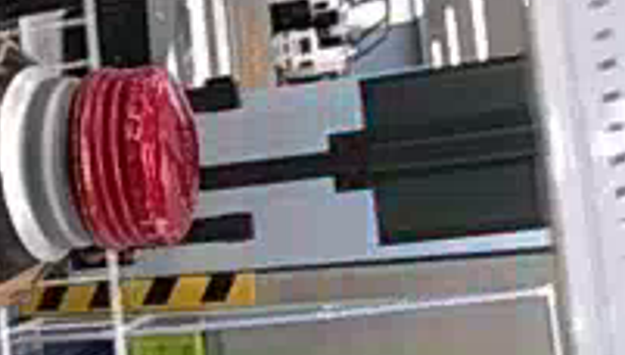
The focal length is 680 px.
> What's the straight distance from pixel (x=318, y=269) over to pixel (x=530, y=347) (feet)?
2.0 ft
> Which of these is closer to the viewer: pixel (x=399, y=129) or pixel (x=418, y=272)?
Pixel (x=399, y=129)
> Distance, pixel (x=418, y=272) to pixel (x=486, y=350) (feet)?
0.9 ft
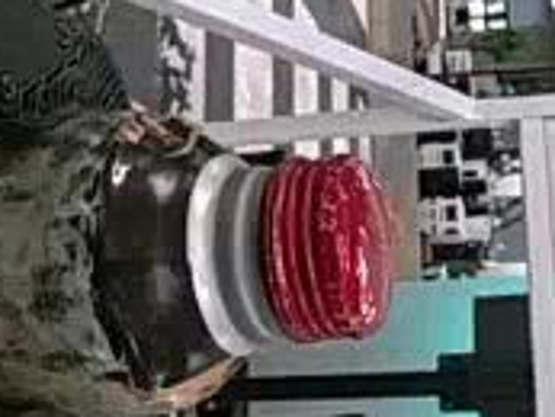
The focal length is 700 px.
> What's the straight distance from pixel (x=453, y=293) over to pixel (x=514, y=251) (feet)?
20.4 ft
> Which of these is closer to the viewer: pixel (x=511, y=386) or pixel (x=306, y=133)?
Pixel (x=306, y=133)
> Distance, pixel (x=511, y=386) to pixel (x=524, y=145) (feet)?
3.0 ft
